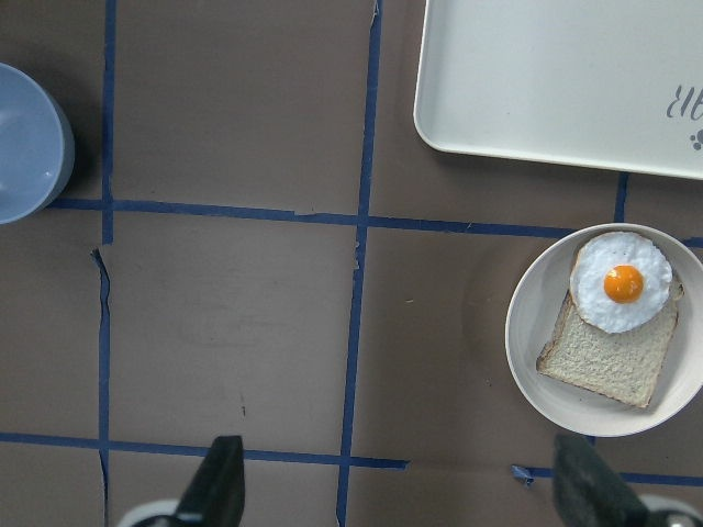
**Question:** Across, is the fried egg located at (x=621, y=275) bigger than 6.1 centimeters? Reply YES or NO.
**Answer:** YES

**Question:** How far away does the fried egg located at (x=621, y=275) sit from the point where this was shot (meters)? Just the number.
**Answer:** 0.449

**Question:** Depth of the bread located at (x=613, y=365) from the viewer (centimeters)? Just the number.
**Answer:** 47.1

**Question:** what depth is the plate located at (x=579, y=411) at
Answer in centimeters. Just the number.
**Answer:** 48.3

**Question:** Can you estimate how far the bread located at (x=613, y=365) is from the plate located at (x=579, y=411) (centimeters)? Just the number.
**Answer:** 5.5

